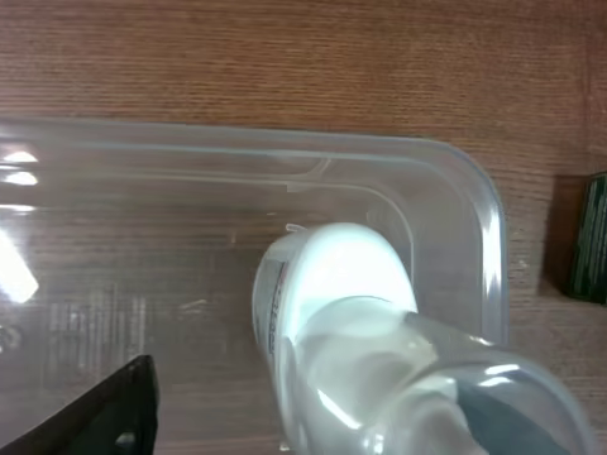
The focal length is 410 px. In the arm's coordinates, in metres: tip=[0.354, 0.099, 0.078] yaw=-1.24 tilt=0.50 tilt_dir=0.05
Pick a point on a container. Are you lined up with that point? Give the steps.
Container: at (92, 228)
Where the gripper would land: (274, 313)
Gap right in the picture ≈ -0.078 m
Gap up in the picture ≈ 0.037 m
Picture right, in the arm's axes = (cos(yaw), sin(yaw)) = (cos(-1.24), sin(-1.24)) = (0.325, -0.946)
Picture up, in the arm's axes = (-sin(yaw), cos(yaw)) = (0.946, 0.325)
Move = gap right × picture right + gap up × picture up = -0.078 × (0.325, -0.946) + 0.037 × (0.946, 0.325) = (0.010, 0.086) m
Target = tip + move = (0.354, 0.099) + (0.010, 0.086) = (0.364, 0.185) m
Distance to move = √(0.010² + 0.086²) = 0.087 m
Lined up (within 0.02 m)? 0.087 ≥ 0.02, so no
